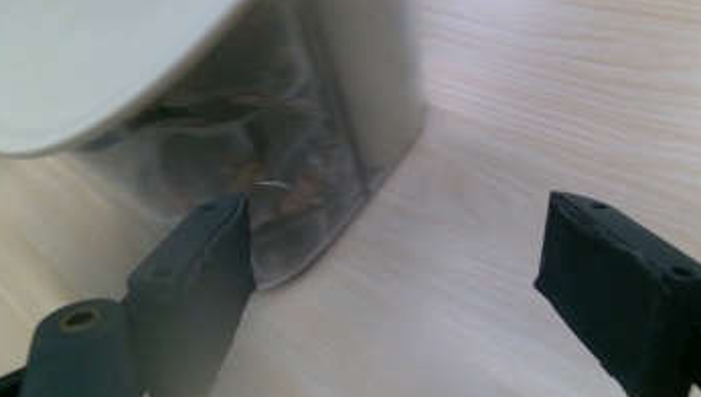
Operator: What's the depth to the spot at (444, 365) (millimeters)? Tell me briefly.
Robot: The spot at (444, 365) lies at roughly 158 millimetres from the camera.
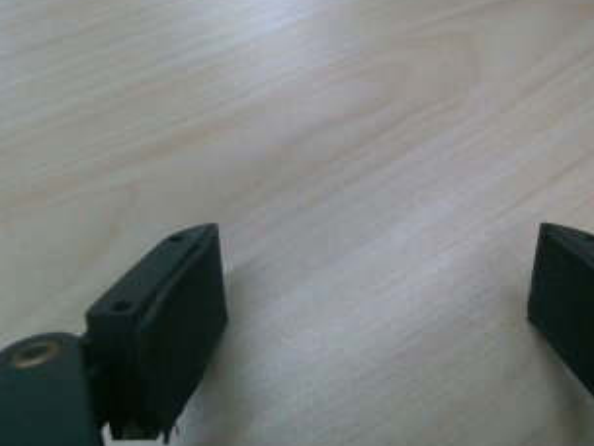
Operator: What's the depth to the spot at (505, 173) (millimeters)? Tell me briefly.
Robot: The spot at (505, 173) lies at roughly 122 millimetres from the camera.
